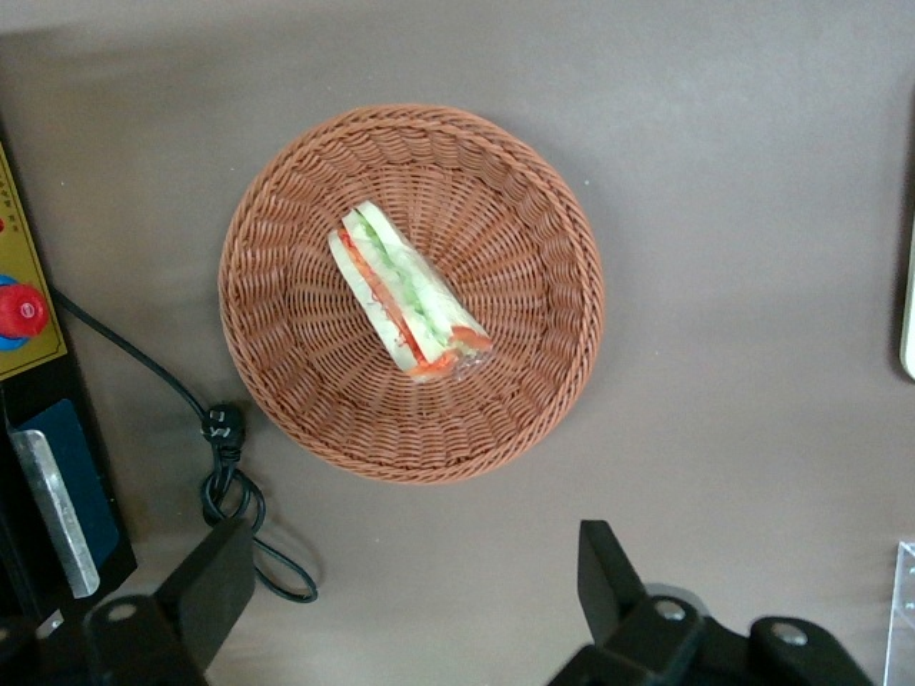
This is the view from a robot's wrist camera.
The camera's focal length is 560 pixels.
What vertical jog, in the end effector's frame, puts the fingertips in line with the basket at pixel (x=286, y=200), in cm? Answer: Up: 12.1 cm
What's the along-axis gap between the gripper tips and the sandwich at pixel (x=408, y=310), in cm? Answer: 21.2 cm
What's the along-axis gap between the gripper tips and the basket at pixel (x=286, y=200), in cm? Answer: 27.7 cm
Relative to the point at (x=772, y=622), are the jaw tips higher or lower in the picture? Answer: Higher
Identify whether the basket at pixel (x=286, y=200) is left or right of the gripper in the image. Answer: Left
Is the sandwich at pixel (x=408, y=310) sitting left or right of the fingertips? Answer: Left
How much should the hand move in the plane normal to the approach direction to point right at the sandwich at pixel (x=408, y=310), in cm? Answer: Left: 2.2 cm and up: 4.4 cm
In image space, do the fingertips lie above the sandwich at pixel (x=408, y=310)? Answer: No
